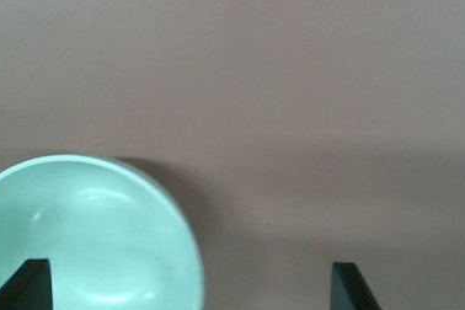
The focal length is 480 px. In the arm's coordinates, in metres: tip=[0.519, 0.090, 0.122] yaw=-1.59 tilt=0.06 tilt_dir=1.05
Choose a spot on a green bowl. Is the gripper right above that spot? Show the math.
Green bowl: at (113, 235)
Going straight down, the gripper lands at: (218, 178)
Error right in the picture ≈ -0.065 m
Error up in the picture ≈ -0.035 m
Picture right, in the arm's axes = (cos(yaw), sin(yaw)) = (cos(-1.59), sin(-1.59)) = (-0.019, -1.000)
Picture up, in the arm's axes = (-sin(yaw), cos(yaw)) = (1.000, -0.019)
Move = error right * picture right + error up * picture up = -0.065 * (-0.019, -1.000) + (-0.035) * (1.000, -0.019) = (-0.034, 0.066) m
Goal = tip + move = (0.519, 0.090) + (-0.034, 0.066) = (0.485, 0.156) m
Distance to move = sqrt((-0.034)^2 + 0.066^2) = 0.074 m
Lined up (within 0.02 m)? 0.074 >= 0.02, so no
